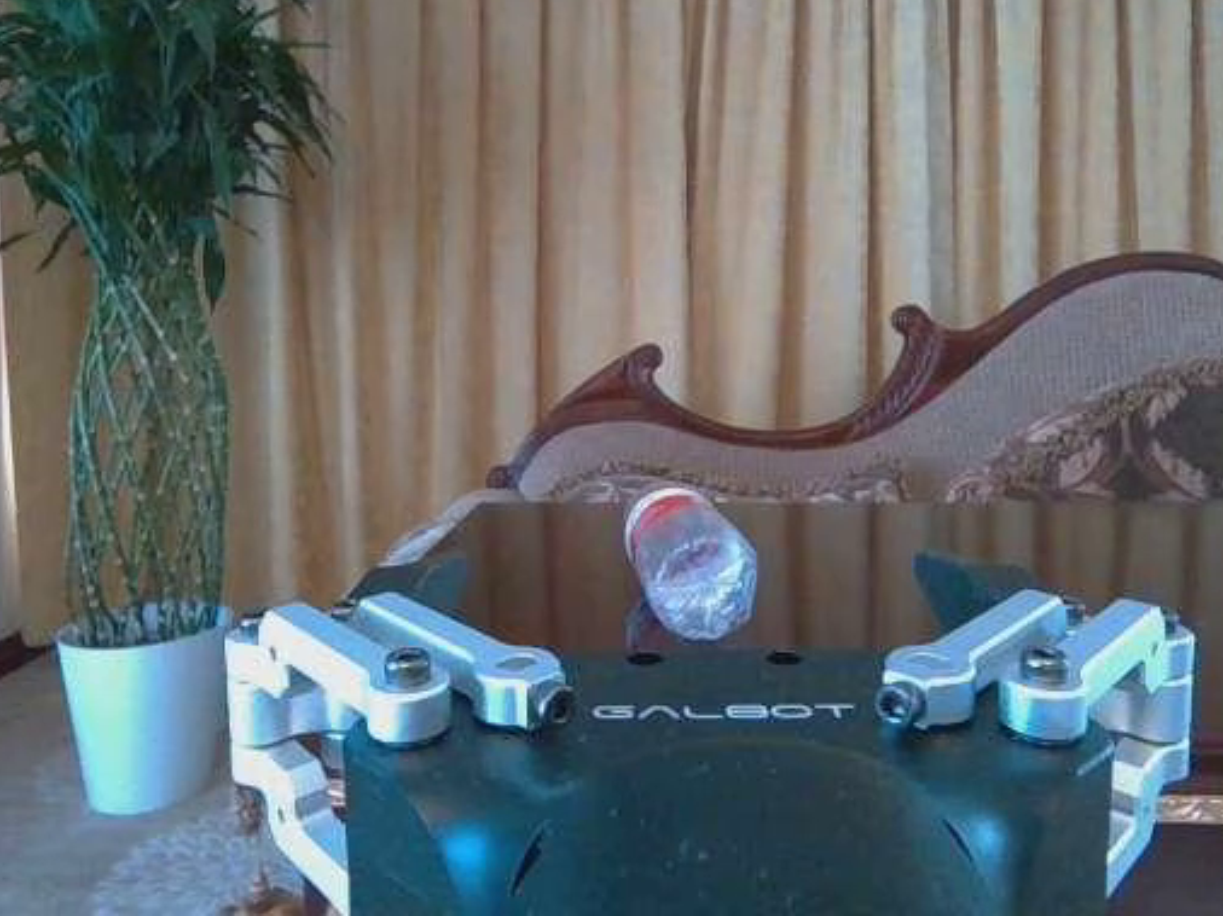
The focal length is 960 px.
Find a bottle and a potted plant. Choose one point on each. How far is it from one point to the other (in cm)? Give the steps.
Bottle: at (697, 566), depth ≈ 52.0 cm
Potted plant: at (126, 59), depth ≈ 178.5 cm
Gap in the image plane ≈ 121.0 cm
Depth gap = 178.5 - 52.0 = 126.5 cm
Total distance = √(gap in the image plane² + depth gap²) = √(121.0² + 126.5²) = 175.1 cm
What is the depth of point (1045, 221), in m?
2.541
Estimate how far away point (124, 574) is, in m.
1.961
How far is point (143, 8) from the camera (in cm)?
179.8
